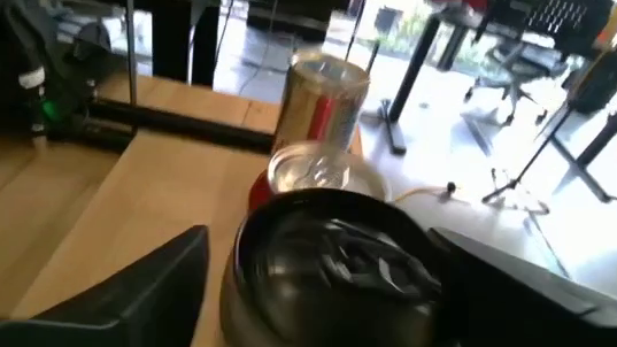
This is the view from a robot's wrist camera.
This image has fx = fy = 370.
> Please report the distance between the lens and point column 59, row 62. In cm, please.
38.8 centimeters
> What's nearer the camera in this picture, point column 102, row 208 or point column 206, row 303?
point column 206, row 303
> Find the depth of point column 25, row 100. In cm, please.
36.2 centimeters
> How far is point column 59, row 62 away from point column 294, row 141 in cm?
31.3 centimeters
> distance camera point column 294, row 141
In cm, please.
24.7 centimeters
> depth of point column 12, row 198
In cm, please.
31.5 centimeters
